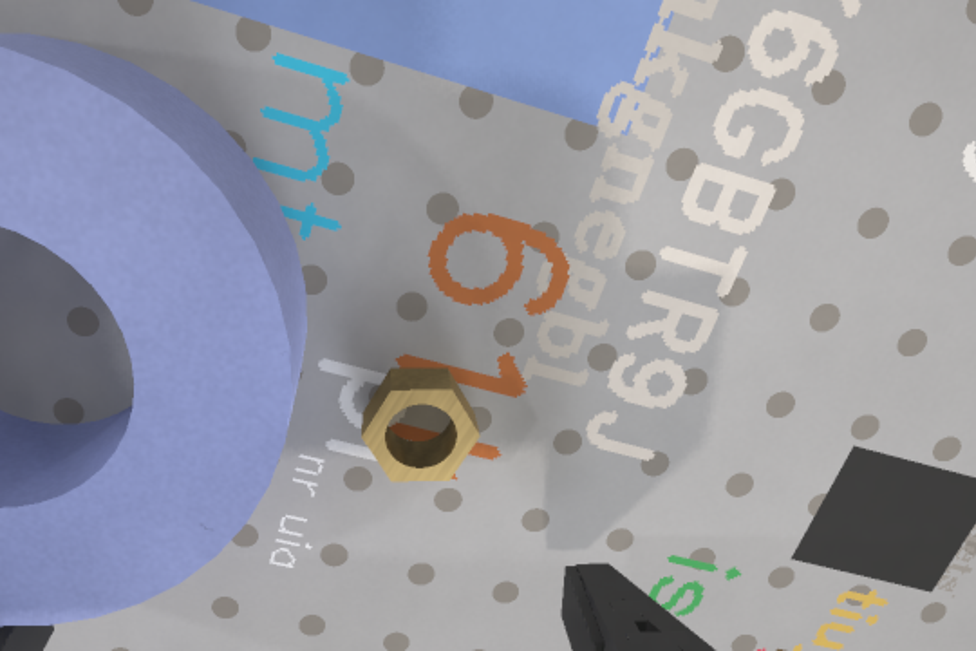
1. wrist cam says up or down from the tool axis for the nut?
Shift up, then it points at the nut.
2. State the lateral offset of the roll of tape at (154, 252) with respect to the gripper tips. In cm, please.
I'd say 1.2 cm left.
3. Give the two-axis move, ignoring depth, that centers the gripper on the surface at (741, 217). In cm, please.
The offset is 5.4 cm right and 4.8 cm up.
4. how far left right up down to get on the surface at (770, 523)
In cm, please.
Move 6.5 cm right and 0.4 cm up.
